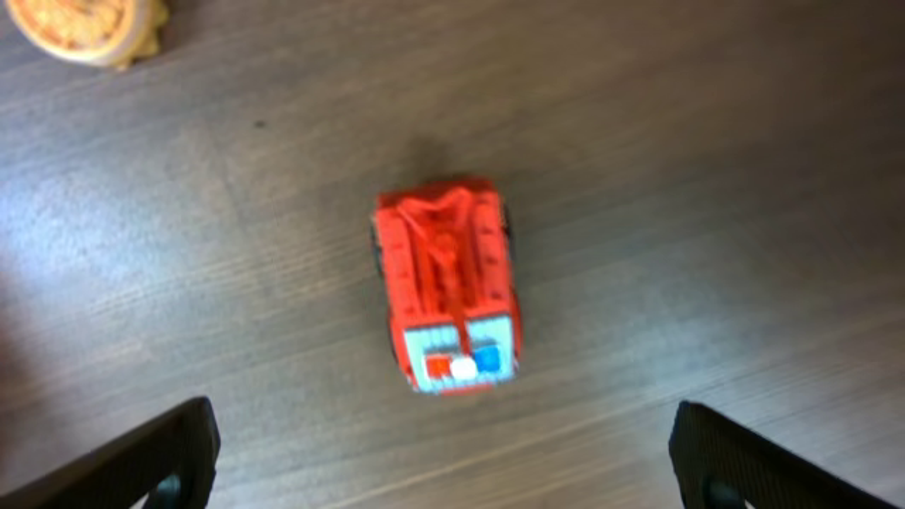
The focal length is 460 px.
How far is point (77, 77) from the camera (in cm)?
21.0
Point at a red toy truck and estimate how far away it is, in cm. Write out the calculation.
Pixel: (441, 221)
Opposite edges: (387, 296), (511, 279)
Size in the image = sqrt((511 - 387)^2 + (296 - 279)^2) = 125 px
Actual size ≈ 4.6 cm
Depth = focal length * actual size / size in the image = 460 * 4.6 / 125 = 16.9 cm
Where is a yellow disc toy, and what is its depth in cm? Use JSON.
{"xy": [95, 33], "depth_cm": 18.5}
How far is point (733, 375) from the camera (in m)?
0.26
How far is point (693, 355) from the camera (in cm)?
25.3
